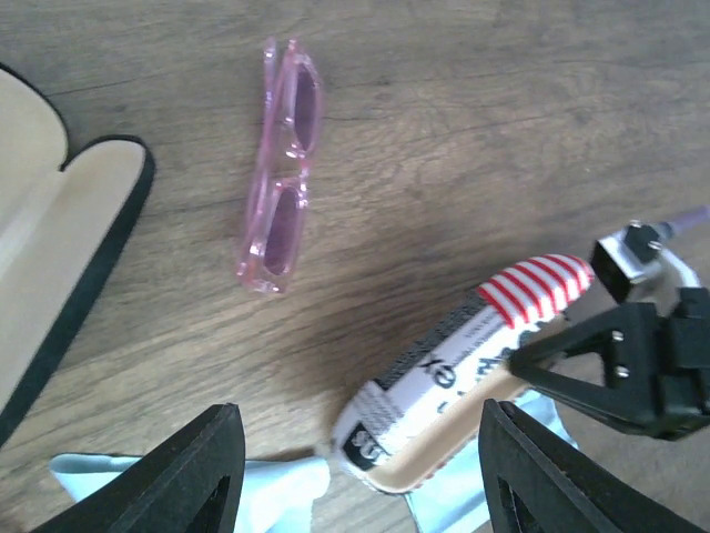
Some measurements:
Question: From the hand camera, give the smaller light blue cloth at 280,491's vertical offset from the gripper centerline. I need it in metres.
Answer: down 0.149 metres

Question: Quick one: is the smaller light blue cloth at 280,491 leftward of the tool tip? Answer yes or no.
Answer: yes

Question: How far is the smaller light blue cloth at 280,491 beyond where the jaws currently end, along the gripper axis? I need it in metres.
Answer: 0.101 metres

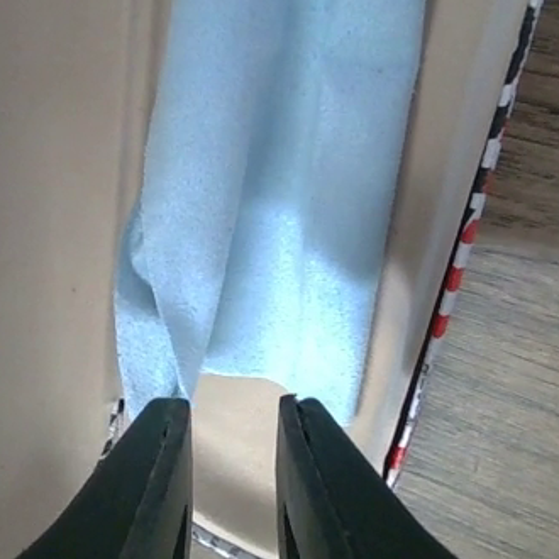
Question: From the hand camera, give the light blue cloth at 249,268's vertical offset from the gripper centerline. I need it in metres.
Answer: up 0.010 metres

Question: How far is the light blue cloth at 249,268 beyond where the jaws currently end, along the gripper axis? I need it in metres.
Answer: 0.030 metres

